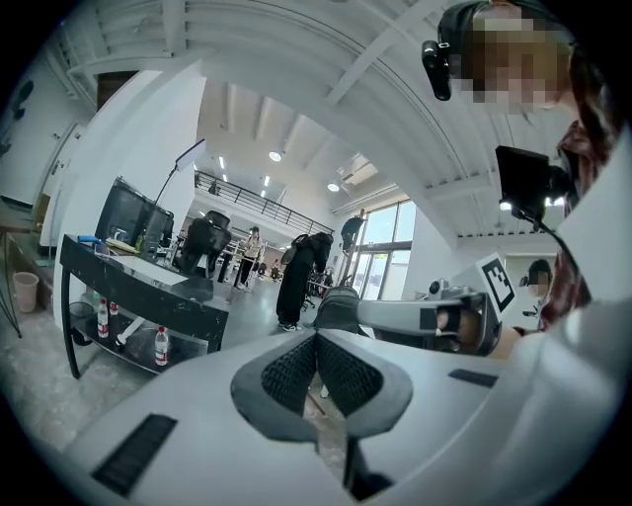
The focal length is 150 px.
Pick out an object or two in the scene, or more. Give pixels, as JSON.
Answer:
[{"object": "black table", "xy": [148, 281]}, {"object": "small pinkish waste basket", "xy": [26, 292]}]

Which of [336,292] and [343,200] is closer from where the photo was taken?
[336,292]

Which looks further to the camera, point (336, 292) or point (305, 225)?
point (305, 225)

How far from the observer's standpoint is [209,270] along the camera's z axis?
1.62 metres

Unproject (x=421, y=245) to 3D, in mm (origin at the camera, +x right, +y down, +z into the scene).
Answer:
(3035, -303, 3707)

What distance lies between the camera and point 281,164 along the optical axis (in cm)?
574.1

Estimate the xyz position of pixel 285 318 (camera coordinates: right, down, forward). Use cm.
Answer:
(-38.8, 84.9, 191.4)

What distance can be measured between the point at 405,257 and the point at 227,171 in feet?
25.57

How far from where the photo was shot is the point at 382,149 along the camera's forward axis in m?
1.53

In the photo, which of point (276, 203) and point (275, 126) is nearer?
point (275, 126)

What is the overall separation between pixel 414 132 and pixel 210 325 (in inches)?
94.90

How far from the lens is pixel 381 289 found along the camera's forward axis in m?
4.79

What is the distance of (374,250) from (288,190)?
14.962 ft

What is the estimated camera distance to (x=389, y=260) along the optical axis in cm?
489.8

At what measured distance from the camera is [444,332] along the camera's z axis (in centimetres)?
10.3

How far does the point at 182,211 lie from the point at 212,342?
4.34m

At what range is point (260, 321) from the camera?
187.1 cm

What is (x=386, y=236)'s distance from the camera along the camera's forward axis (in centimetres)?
532.1
